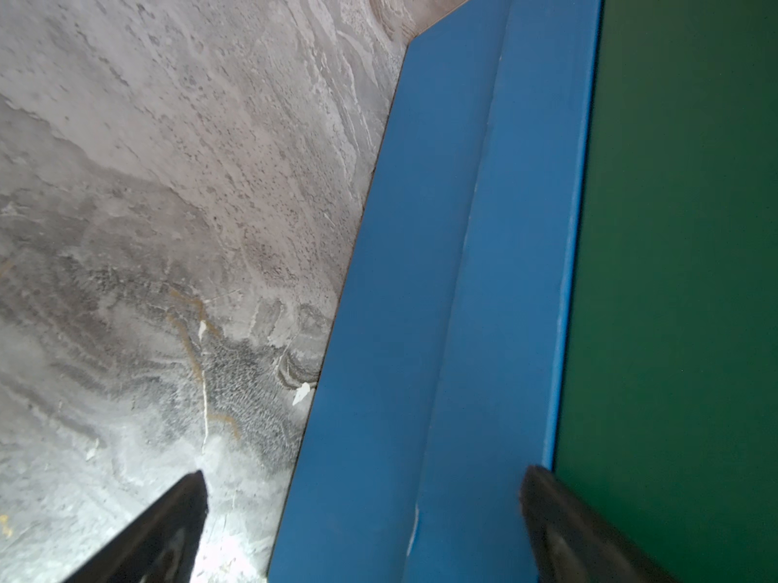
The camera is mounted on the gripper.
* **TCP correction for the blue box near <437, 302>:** right by 3.2 centimetres / up by 2.1 centimetres
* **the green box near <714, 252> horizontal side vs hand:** right
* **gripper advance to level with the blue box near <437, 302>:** 6.5 centimetres
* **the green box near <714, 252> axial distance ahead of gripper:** 2.3 centimetres
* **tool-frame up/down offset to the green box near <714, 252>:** up by 5.8 centimetres
